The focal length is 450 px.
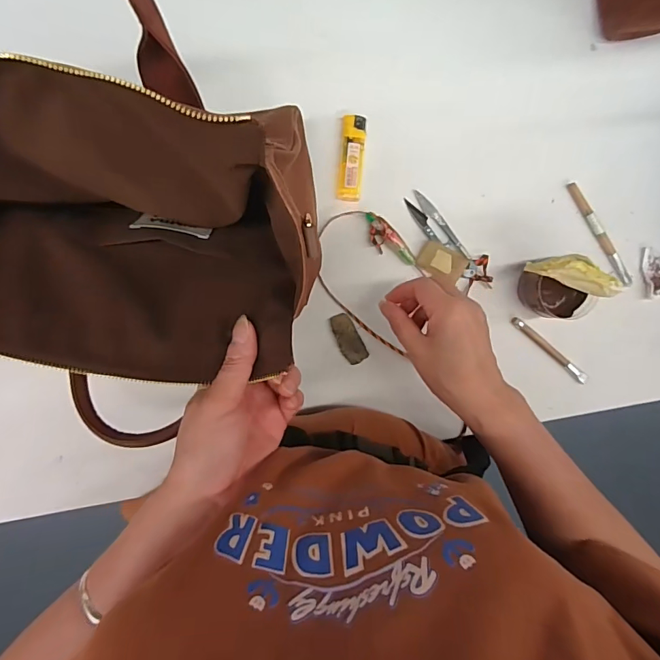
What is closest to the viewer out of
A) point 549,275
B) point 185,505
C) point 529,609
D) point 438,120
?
point 529,609

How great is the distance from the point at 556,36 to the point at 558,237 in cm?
20.7

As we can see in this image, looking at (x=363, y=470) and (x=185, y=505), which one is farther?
(x=363, y=470)

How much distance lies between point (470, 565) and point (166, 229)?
0.976ft

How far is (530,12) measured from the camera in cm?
46.4

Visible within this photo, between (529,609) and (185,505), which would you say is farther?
(185,505)

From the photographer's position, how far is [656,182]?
19.08 inches

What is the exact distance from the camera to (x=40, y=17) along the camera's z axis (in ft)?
0.874

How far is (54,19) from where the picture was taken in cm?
27.0

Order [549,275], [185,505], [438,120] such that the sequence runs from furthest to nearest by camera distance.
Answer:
1. [438,120]
2. [549,275]
3. [185,505]

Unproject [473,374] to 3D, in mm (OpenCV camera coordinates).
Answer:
(111, 35, 348)

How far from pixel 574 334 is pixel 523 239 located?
4.79 inches

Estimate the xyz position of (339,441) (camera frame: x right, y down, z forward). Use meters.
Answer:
(0.008, 0.091, 0.366)

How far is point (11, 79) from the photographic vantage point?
0.218 metres

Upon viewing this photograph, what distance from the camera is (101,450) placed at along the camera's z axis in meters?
0.435

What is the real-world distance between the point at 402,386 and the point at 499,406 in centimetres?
14.6

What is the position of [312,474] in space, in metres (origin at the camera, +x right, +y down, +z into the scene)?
(-0.011, 0.094, 0.293)

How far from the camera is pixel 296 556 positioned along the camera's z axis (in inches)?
8.99

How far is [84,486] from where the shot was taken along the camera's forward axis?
1.411ft

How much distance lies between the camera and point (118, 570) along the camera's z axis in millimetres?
276

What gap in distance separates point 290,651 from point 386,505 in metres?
0.092

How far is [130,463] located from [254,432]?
0.663 ft
